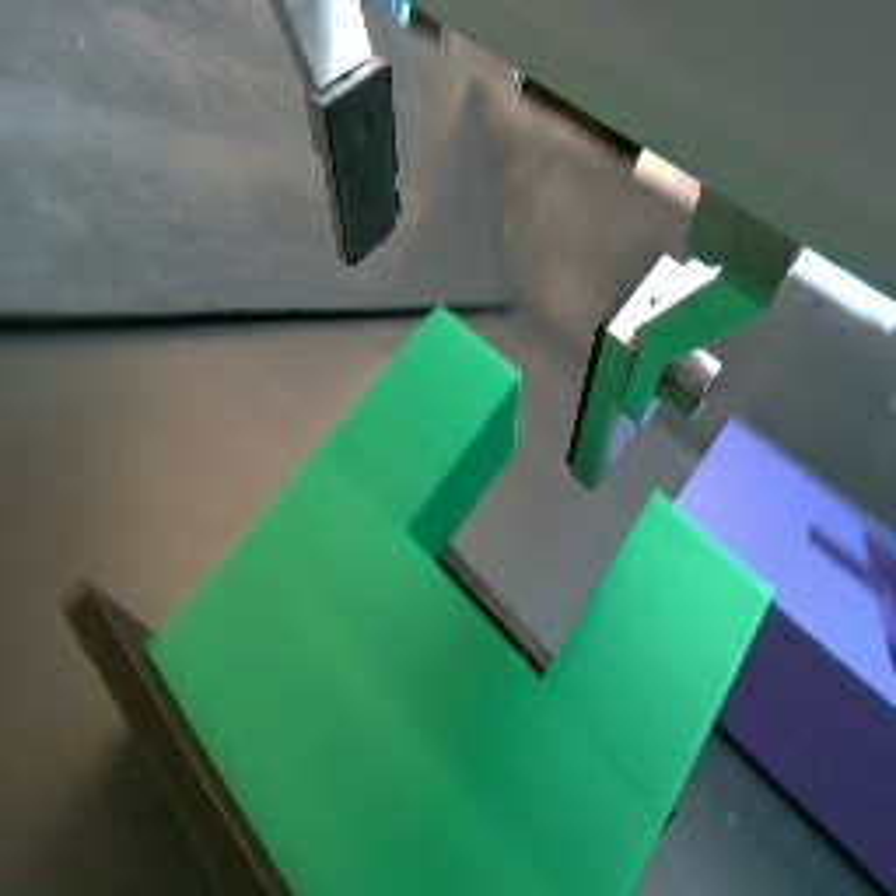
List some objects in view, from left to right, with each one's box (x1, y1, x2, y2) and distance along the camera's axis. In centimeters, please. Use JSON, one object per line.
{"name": "green U-shaped block", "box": [150, 312, 770, 896], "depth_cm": 11.2}
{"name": "purple box", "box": [679, 420, 896, 892], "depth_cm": 21.8}

